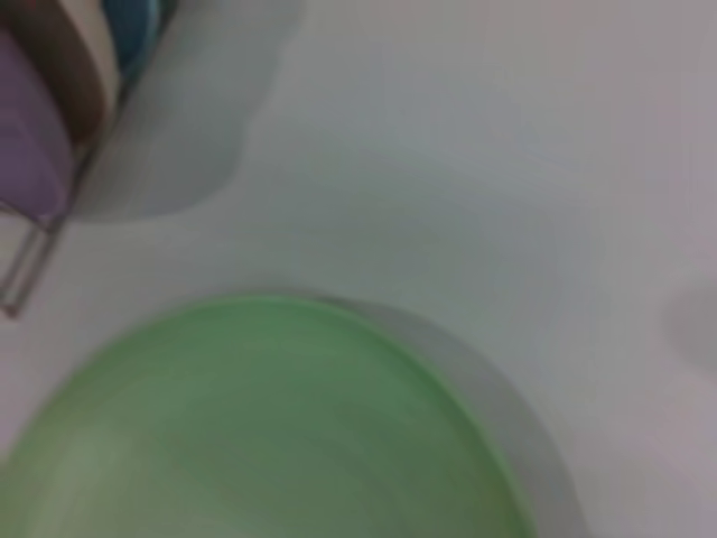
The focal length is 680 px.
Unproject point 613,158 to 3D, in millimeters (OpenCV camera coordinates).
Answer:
(95, -43, 262)

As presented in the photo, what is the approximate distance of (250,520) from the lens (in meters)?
0.256

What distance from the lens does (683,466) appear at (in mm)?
230

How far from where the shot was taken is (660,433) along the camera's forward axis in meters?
0.234

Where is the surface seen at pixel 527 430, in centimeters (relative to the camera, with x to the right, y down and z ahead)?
(5.7, 5.7, 24.3)

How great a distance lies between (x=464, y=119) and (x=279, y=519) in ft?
0.563

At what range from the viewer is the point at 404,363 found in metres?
0.251

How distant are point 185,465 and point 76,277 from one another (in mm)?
95

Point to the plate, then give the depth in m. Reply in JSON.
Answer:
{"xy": [258, 427], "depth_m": 0.262}

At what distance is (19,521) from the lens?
26.6 centimetres

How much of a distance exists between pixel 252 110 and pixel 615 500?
0.209m

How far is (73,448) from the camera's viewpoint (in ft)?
0.894

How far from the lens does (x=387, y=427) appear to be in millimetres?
252

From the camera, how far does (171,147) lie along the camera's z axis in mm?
299

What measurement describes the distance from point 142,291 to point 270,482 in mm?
95
